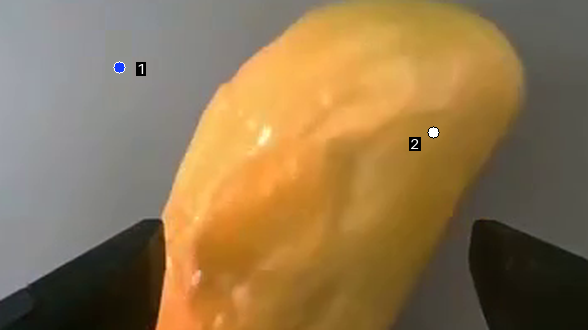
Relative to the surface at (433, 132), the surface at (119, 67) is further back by 6.8 cm.
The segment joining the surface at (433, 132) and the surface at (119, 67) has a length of 10.8 cm.
